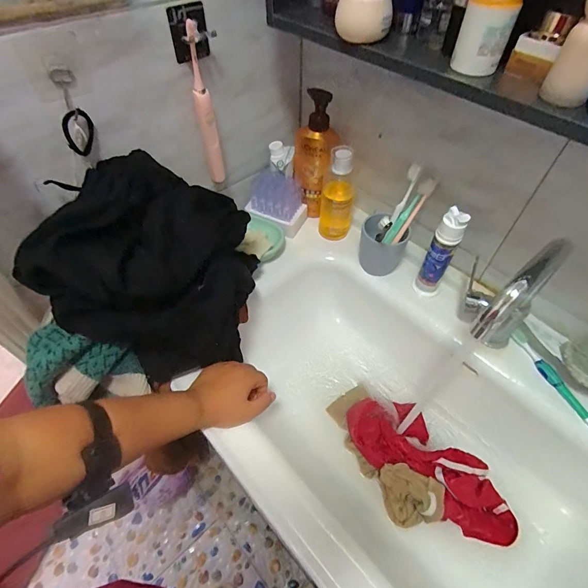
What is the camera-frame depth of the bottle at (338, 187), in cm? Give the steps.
Edge pixels: (343, 145), (333, 240)
True size parallel to the image plane: about 18.0 cm
Size in pixels = sqrt((343 - 333)^2 + (240 - 145)^2) = 96 px
Focal length: about 360 px
Depth = focal length * true size / size in pixels = 360 * 18.0 / 96 = 67.5 cm
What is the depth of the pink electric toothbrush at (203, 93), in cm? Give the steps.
Edge pixels: (186, 19), (219, 186)
True size parallel to the image plane: about 26.6 cm
Size in pixels = sqrt((219 - 186)^2 + (186 - 19)^2) = 170 px
Depth = focal length * true size / size in pixels = 360 * 26.6 / 170 = 56.3 cm
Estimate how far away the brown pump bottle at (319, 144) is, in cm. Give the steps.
Edge pixels: (330, 92), (303, 202)
True size parallel to the image plane: about 21.2 cm
Size in pixels = sqrt((330 - 303)^2 + (202 - 92)^2) = 113 px
Depth = focal length * true size / size in pixels = 360 * 21.2 / 113 = 67.5 cm
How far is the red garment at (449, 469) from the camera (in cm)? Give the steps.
Edge pixels: (354, 404), (517, 538)
True size parallel to the image plane: about 32.9 cm
Size in pixels = sqrt((517 - 354)^2 + (538 - 404)^2) = 211 px
Depth = focal length * true size / size in pixels = 360 * 32.9 / 211 = 56.1 cm
